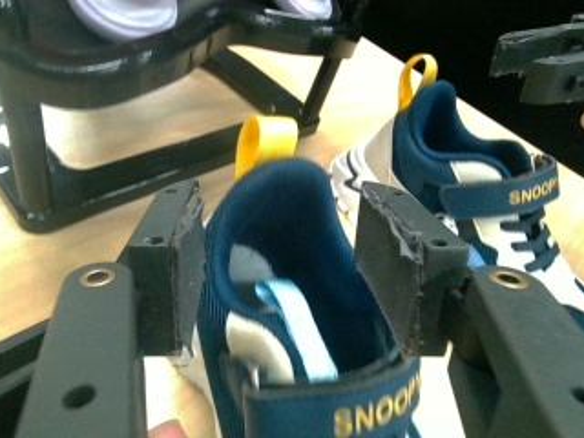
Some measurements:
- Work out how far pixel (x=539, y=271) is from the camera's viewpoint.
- About 249 mm
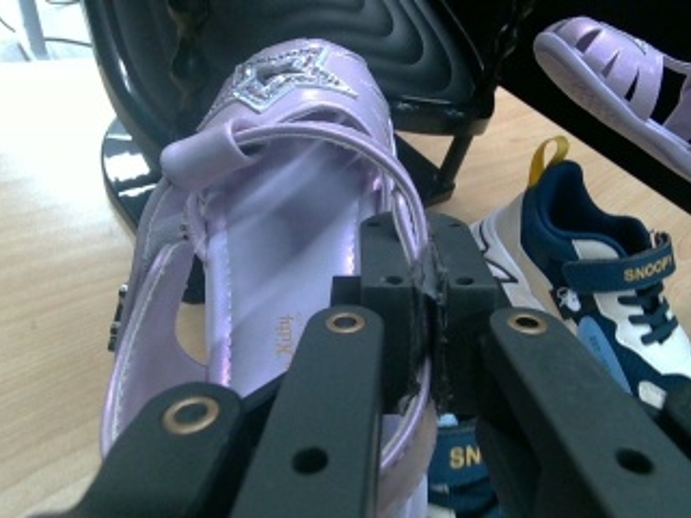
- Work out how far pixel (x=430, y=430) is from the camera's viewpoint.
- About 97 mm
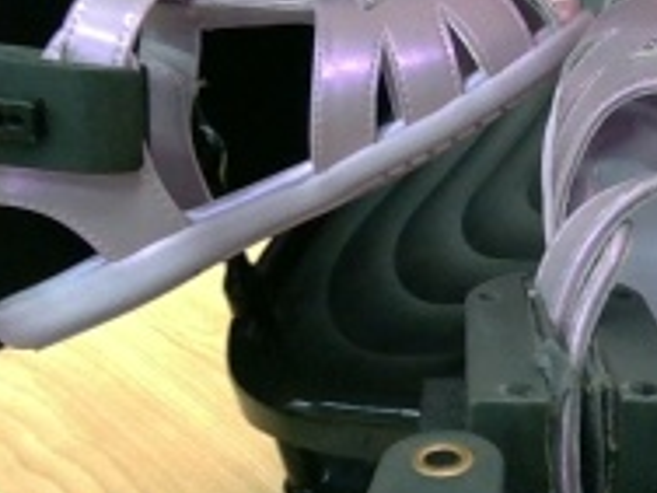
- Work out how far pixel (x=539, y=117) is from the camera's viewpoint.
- About 293 mm
